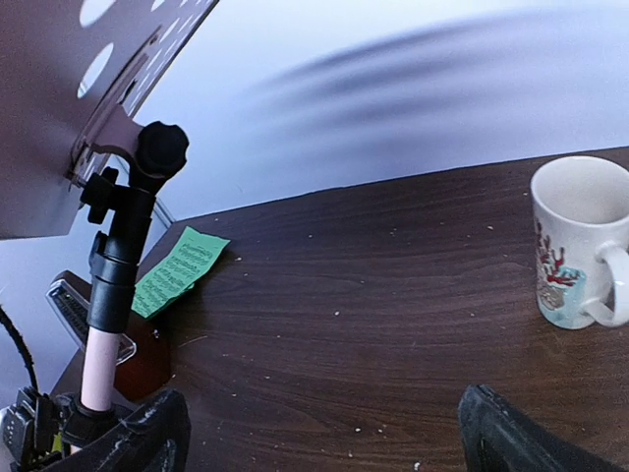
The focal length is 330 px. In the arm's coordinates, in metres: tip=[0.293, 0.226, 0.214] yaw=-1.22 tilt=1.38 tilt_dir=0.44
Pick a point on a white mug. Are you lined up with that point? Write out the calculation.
White mug: at (580, 192)
Spot straight below the gripper: below the picture
Offset right in the picture ≈ 0.206 m
Offset up in the picture ≈ 0.164 m
Picture right, in the arm's axes = (cos(yaw), sin(yaw)) = (cos(-1.22), sin(-1.22)) = (0.344, -0.939)
Picture up, in the arm's axes = (-sin(yaw), cos(yaw)) = (0.939, 0.344)
Move = offset right × picture right + offset up × picture up = 0.206 × (0.344, -0.939) + 0.164 × (0.939, 0.344) = (0.225, -0.137) m
New position = tip + move = (0.293, 0.226) + (0.225, -0.137) = (0.518, 0.089) m
Distance to move = √(0.225² + (-0.137)²) = 0.263 m
Lined up (within 0.02 m)? 0.263 ≥ 0.02, so no
